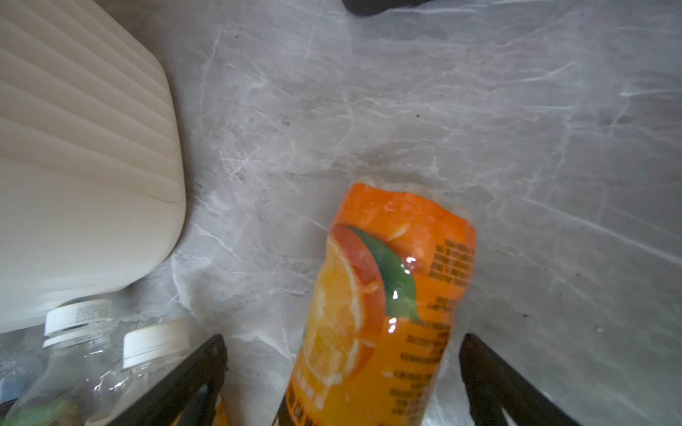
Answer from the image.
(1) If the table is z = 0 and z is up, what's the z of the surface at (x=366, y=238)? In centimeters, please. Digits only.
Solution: 6.0
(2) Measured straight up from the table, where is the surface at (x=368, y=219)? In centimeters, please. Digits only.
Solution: 5.9
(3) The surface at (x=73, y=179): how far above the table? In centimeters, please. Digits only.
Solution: 7.3
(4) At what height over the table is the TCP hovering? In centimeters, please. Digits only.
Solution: 4.7
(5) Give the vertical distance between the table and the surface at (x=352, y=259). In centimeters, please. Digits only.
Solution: 6.0
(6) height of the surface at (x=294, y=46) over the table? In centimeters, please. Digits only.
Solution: 0.0
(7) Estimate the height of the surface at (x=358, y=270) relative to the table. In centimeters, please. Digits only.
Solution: 6.0
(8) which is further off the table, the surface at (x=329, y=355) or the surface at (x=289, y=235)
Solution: surface at (x=329, y=355)
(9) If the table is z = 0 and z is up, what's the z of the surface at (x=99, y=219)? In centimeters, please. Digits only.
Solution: 5.8
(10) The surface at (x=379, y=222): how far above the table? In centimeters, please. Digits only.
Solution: 6.0
